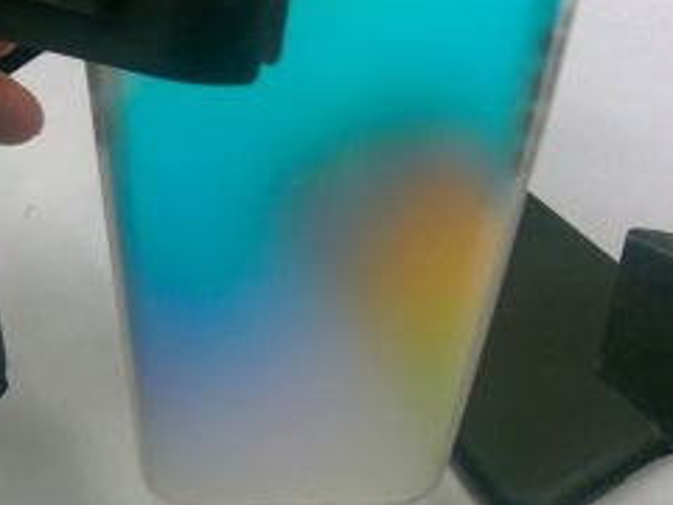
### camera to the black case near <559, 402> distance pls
About 175 mm.

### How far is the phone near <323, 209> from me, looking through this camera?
About 113 mm.

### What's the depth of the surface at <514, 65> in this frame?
About 101 mm.

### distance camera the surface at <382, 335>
About 132 mm.

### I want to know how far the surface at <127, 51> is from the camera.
About 80 mm.

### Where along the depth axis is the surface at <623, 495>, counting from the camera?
About 166 mm.

